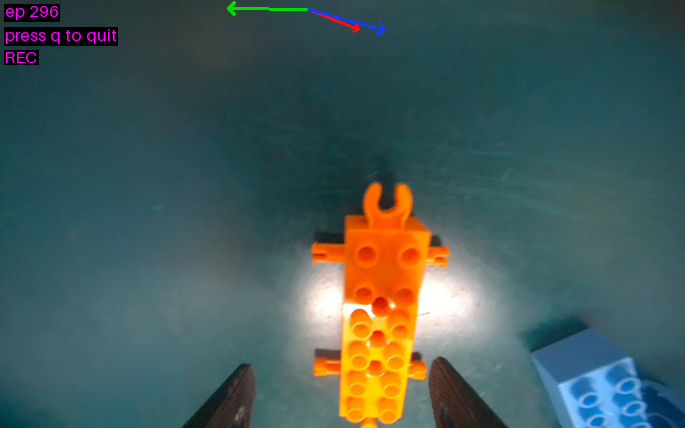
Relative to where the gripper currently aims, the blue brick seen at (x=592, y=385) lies 0.124 meters to the right and 0.023 meters down.
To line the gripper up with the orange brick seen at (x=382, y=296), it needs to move 0.020 meters to the right.
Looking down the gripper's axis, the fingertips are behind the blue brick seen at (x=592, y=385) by 0.009 meters.
